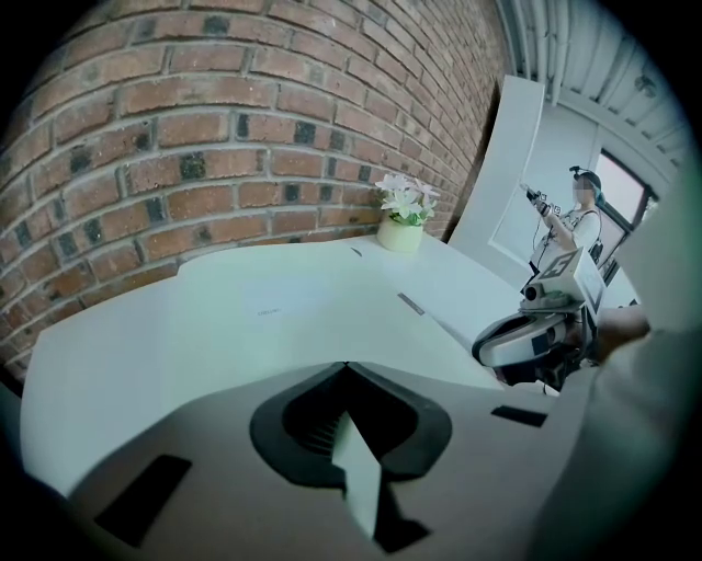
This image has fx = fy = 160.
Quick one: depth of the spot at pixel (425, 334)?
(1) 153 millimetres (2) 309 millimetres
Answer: 1
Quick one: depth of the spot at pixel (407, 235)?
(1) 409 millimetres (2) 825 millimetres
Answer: 1
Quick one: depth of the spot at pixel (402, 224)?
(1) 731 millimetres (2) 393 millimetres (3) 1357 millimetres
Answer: 2
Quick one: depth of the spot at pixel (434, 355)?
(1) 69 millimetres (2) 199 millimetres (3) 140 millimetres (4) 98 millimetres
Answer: 3
